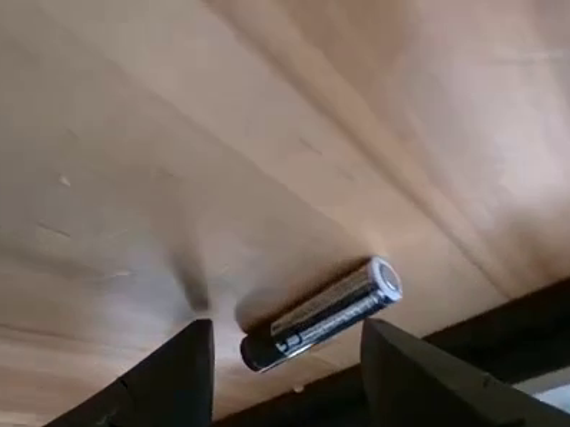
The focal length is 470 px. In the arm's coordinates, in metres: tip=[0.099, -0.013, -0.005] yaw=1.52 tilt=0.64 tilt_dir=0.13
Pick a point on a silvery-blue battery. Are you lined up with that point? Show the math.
Silvery-blue battery: at (364, 291)
Going straight down, the gripper lands at: (292, 326)
Error right in the image ≈ 0.015 m
Error up in the image ≈ 0.012 m
Image right, in the arm's axes = (cos(yaw), sin(yaw)) = (cos(1.52), sin(1.52)) = (0.051, 0.999)
Image up, in the arm's axes = (-sin(yaw), cos(yaw)) = (-0.999, 0.051)
Move = error right × image right + error up × image up = 0.015 × (0.051, 0.999) + 0.012 × (-0.999, 0.051) = (-0.011, 0.016) m
New position = tip + move = (0.099, -0.013) + (-0.011, 0.016) = (0.088, 0.003) m
Length of the move = √((-0.011)² + 0.016²) = 0.019 m
Lined up (within 0.02 m)? 0.019 < 0.02, so yes
